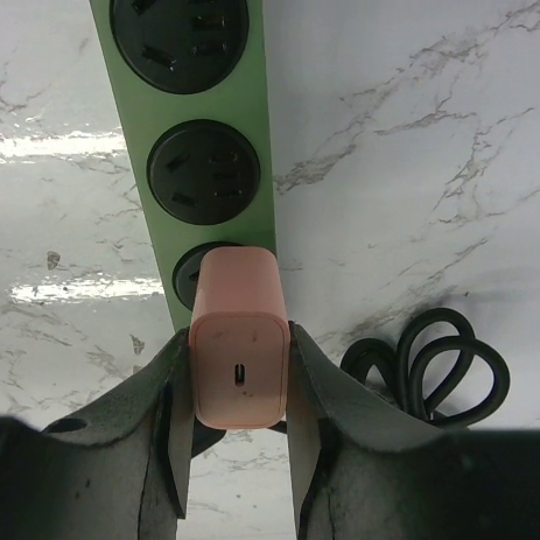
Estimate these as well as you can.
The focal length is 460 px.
Q1. Give the true size of the salmon-pink rounded plastic block located at (239, 335) along its longest axis. I need it in cm. Leave out the unit.
A1. 5.6

Q2. What's the grasp width for the salmon-pink rounded plastic block located at (239, 335)? I need it in cm. Leave out the unit.
A2. 2.7

Q3. Compute the norm of the vector from the salmon-pink rounded plastic block located at (239, 335) to the green power strip located at (151, 111). I need it in cm. Leave out the unit.
A3. 7.1

